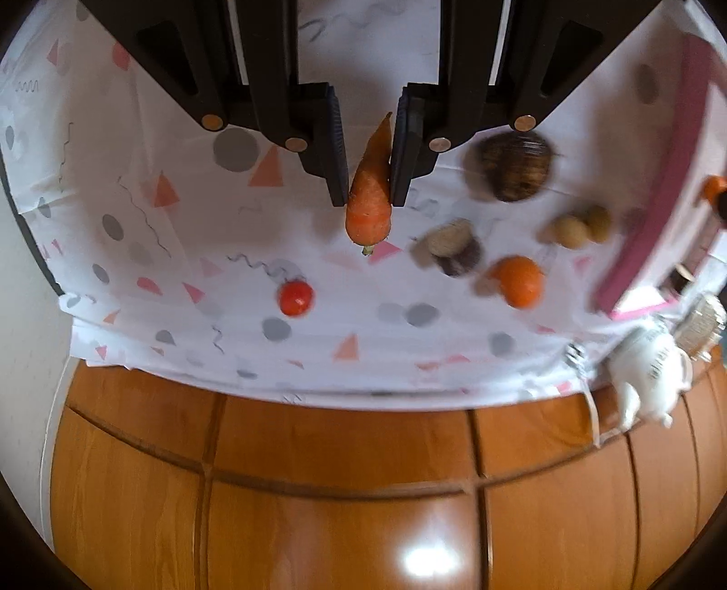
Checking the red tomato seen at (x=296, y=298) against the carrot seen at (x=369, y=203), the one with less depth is the carrot.
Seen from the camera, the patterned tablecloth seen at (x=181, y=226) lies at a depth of 0.183 meters.
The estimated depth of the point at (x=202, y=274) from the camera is 0.221 meters.
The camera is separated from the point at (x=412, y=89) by 0.067 meters.
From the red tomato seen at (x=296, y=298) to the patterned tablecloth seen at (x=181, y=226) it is 0.113 meters.
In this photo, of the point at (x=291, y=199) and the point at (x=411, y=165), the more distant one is the point at (x=291, y=199).
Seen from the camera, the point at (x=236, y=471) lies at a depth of 0.284 meters.
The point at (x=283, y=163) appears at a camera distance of 0.154 meters.
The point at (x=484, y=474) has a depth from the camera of 0.310 meters.
